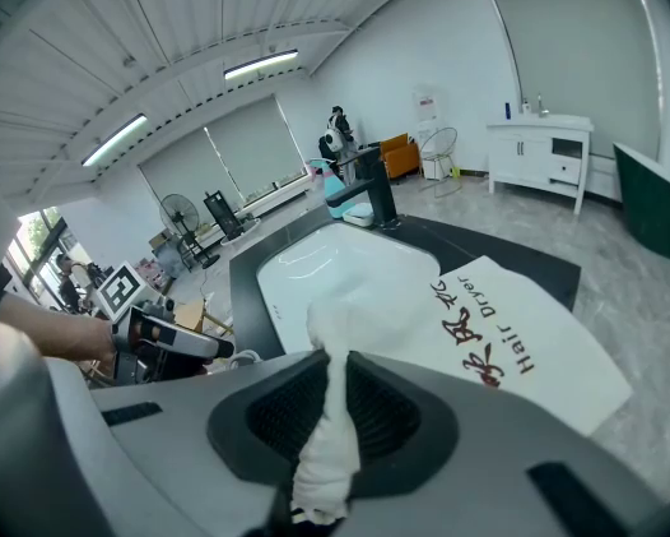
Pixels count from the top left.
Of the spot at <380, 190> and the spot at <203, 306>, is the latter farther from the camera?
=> yes
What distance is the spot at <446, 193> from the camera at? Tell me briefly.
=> Its depth is about 2.04 m.
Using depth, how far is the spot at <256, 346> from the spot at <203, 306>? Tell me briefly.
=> About 1.16 m, straight-line.
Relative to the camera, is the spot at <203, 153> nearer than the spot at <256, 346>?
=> no
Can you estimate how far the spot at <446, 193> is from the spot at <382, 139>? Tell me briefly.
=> My estimate is 1.92 m.
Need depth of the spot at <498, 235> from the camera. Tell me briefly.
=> It's roughly 1.23 m from the lens.
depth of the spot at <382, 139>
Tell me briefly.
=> The depth is 3.13 m.
